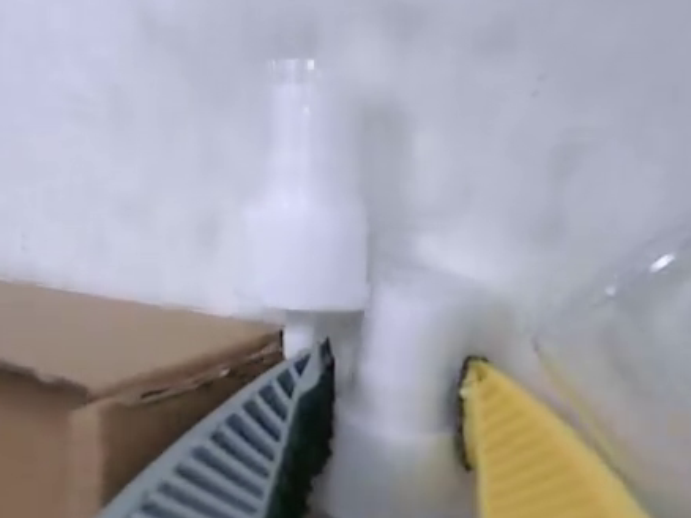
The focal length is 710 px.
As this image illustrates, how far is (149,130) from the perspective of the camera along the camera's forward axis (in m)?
0.155

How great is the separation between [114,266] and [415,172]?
73 mm

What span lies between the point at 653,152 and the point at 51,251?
132mm

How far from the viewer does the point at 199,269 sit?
154 millimetres

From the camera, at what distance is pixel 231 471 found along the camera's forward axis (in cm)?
10.0

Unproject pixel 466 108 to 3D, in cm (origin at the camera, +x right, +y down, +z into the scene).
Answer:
(2.2, -2.8, 13.0)

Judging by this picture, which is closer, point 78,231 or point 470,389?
point 470,389

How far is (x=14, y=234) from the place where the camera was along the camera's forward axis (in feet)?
0.574

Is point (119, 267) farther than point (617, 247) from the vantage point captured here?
Yes

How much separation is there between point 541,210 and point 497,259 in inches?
0.48

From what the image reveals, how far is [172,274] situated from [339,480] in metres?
0.060

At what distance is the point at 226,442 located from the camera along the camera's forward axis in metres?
0.106

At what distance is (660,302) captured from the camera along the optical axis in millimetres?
115

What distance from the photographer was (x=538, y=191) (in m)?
0.125

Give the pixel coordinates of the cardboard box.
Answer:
[44, 403]

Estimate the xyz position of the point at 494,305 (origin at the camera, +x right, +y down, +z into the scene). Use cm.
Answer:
(2.8, 0.9, 13.0)

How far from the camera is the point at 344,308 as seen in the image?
0.129m
